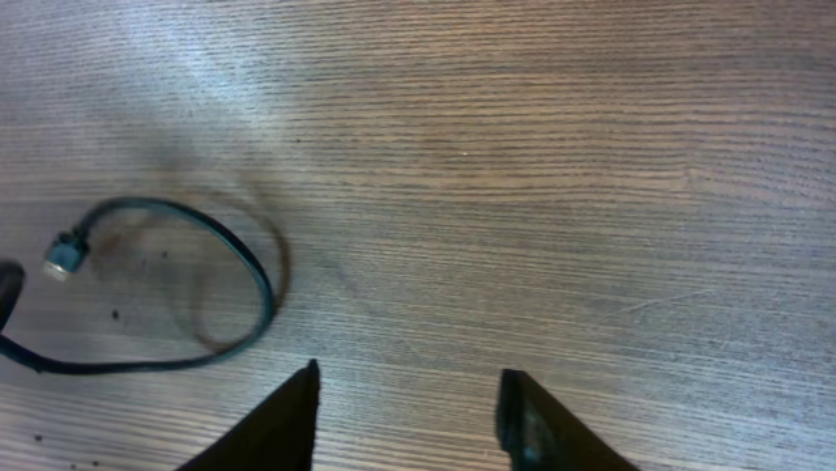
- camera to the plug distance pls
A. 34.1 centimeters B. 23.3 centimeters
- B. 23.3 centimeters
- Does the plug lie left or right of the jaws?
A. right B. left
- B. left
